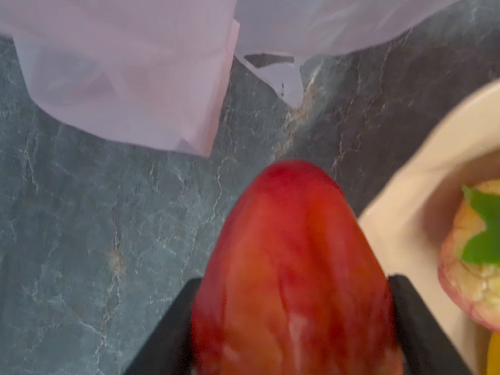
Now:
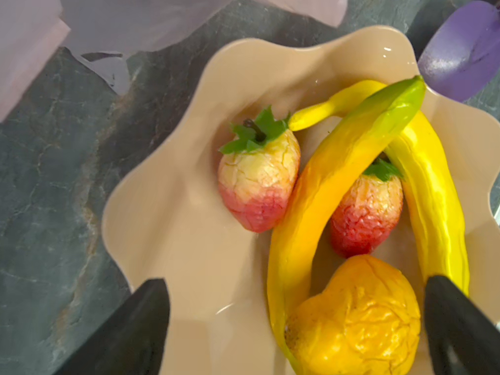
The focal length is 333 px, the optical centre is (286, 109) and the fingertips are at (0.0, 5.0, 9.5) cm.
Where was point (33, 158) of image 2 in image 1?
[213, 170]
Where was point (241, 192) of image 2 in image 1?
[487, 314]
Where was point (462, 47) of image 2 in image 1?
out of view
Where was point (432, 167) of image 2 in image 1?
out of view
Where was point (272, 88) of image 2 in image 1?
out of view
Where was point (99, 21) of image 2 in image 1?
[265, 9]
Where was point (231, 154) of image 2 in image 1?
[477, 261]
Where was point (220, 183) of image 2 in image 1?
[448, 281]
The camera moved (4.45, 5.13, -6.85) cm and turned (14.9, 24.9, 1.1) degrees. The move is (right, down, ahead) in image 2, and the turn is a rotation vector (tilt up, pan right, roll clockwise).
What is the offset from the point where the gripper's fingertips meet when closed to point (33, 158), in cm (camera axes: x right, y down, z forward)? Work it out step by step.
Same point in image 1: (213, 170)
Lens distortion: small
Without the rotation = (213, 170) rotated by (-14.9, -24.9, -1.1) degrees = (16, 300)
Parallax in y = 300 - 158 = 142 px
Pixels from centre = 300 - 109 = 191 px
Depth = (focal length * move down - pixels from centre * move ahead) / parallax = (333 * 5.13 - 191 * (-6.85)) / 142 = (1708.29 - (-1308.35)) / 142 = 3016.64 / 142 = 21.2 cm
Right of the camera ~ -16.2 cm
Down from the camera ~ 2.9 cm
From the fingertips = (right, down, depth) - fingertips = (-16.2, 2.9, 21.2) - (0.0, 5.0, 9.5) = (-16.2, -2.1, 11.7) cm
Is that point where the fingertips would close? no
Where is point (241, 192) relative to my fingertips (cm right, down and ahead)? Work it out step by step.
Same point in image 1: (487, 314)
Lens distortion: small
Without the rotation = (487, 314) rotated by (-14.9, -24.9, -1.1) degrees = (347, 406)
Parallax in y = 406 - 192 = 214 px
Pixels from centre = 406 - 109 = 297 px
Depth = (focal length * move down - pixels from centre * move ahead) / parallax = (333 * 5.13 - 297 * (-6.85)) / 214 = (1708.29 - (-2034.45)) / 214 = 3742.74 / 214 = 17.5 cm
Right of the camera ~ -2.4 cm
Down from the camera ~ 4.1 cm
From the fingertips = (right, down, depth) - fingertips = (-2.4, 4.1, 17.5) - (0.0, 5.0, 9.5) = (-2.4, -0.9, 8.0) cm
Is that point where the fingertips would close? no
